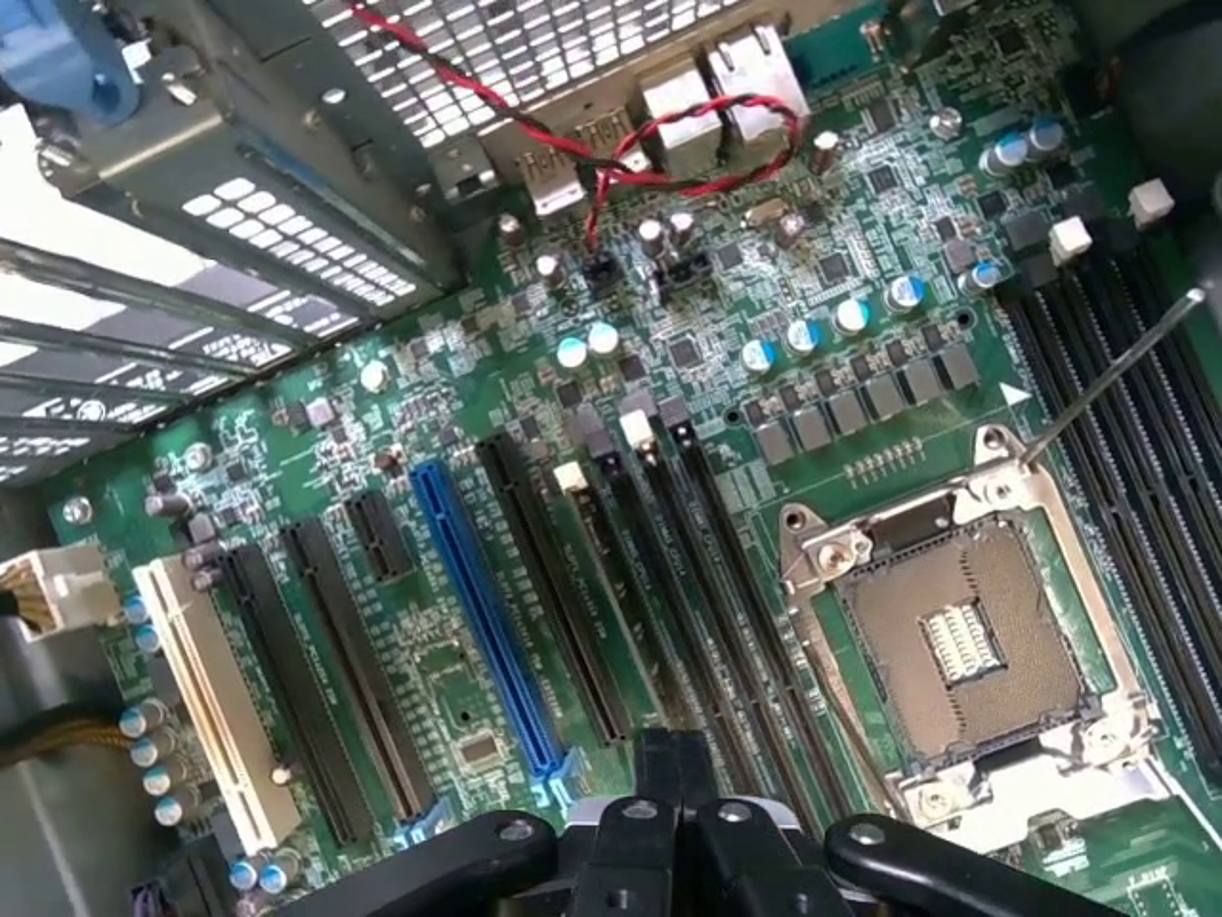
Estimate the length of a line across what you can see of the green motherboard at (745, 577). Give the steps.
Actual span ≈ 18.4 cm
Edges: (537, 229), (881, 804)
Apparent span = √((881 - 537)² + (804 - 229)²) = 670 px
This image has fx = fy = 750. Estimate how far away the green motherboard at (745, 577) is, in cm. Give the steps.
Distance = focal length × actual span / apparent span = 750 × 18.4 / 670 = 20.6 cm
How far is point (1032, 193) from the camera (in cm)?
19.7
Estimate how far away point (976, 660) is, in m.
0.202
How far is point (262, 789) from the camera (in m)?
0.208
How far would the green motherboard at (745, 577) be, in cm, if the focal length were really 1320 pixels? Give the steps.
Distance = focal length × actual span / apparent span = 1320 × 18.4 / 670 = 36.3 cm
